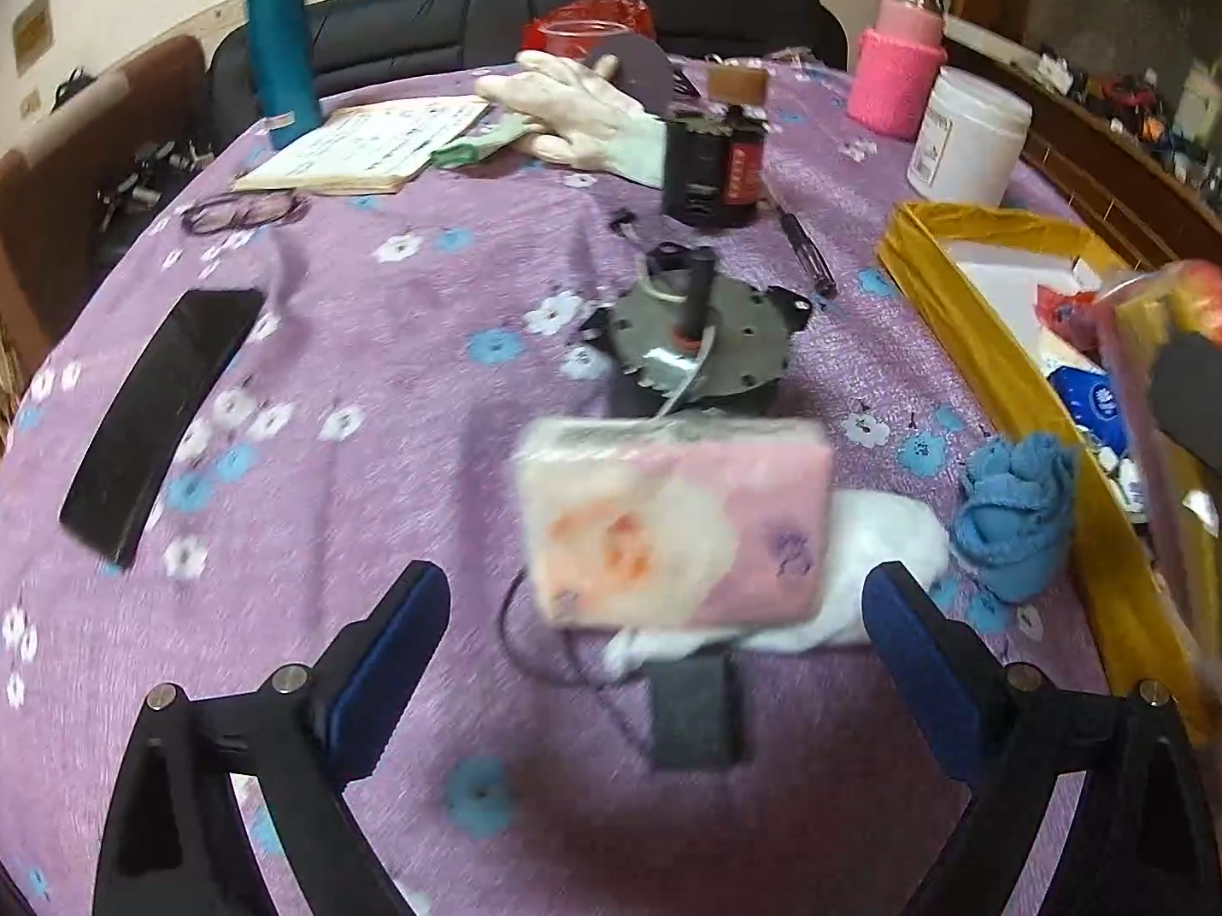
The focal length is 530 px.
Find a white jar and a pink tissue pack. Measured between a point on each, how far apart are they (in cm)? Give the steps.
White jar: at (974, 128), depth ≈ 29.3 cm
Pink tissue pack: at (680, 521), depth ≈ 12.0 cm
Gap across the image ≈ 33.0 cm
Depth gap = 29.3 − 12.0 = 17.3 cm
Straight-line distance = √(gap across the image² + depth gap²) = √(33.0² + 17.3²) = 37.3 cm
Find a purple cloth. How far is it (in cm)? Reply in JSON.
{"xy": [352, 444], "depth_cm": 18.1}
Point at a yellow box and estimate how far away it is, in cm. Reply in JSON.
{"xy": [907, 243], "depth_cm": 25.4}
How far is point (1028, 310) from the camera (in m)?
0.277
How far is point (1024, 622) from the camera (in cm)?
15.2
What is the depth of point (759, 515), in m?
0.120
